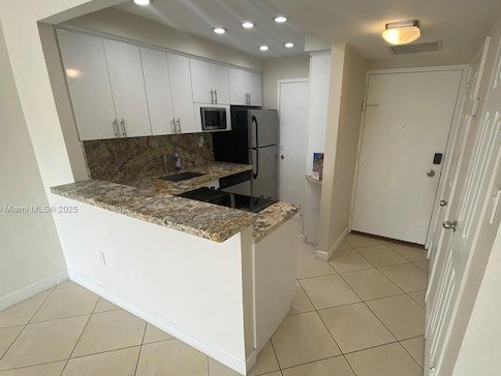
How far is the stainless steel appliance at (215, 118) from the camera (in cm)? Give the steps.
Endpoints: (200, 118), (227, 118)
Real span ~ 33.3 cm
Span in pixels = 227 - 200 = 27 px
Focal length ~ 270 px
Depth = focal length * real span / span in pixels = 270 * 33.3 / 27 = 333.0 cm
